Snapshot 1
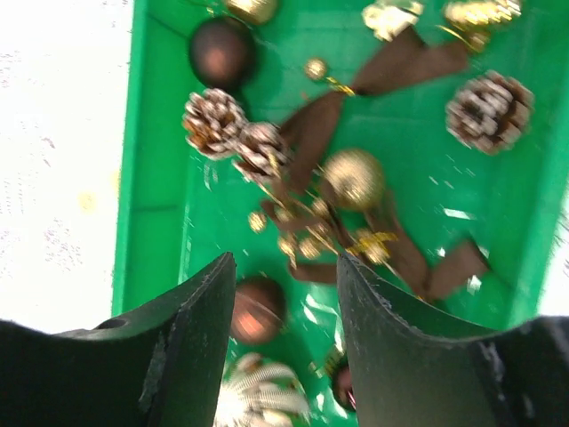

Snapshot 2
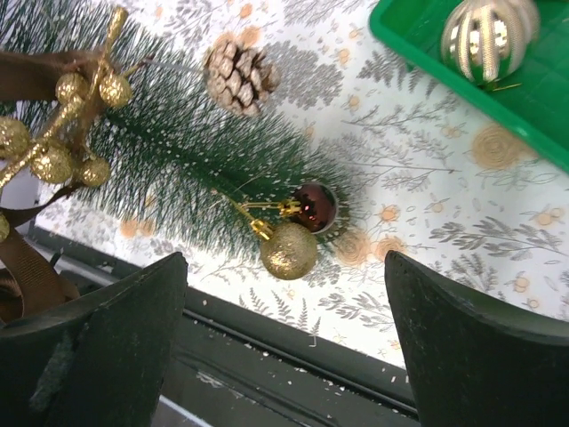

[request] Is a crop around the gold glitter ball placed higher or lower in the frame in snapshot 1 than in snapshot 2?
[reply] higher
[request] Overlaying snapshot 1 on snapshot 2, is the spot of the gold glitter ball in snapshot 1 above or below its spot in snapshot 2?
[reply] above
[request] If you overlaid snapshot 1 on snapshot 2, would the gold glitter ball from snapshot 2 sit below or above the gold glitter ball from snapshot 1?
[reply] below
